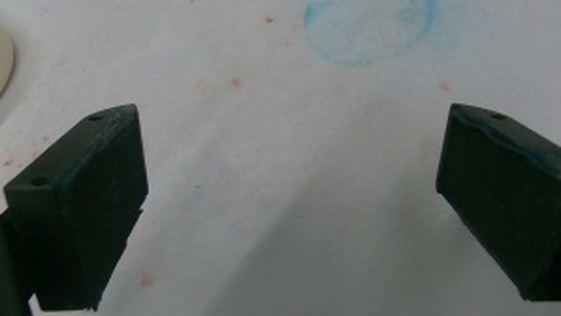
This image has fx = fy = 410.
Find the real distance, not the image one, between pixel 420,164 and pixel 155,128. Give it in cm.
Best guess: 9.5cm.
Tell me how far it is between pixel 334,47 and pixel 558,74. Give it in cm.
They're about 6.8cm apart.
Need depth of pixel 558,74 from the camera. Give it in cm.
Somewhere near 11.8cm.
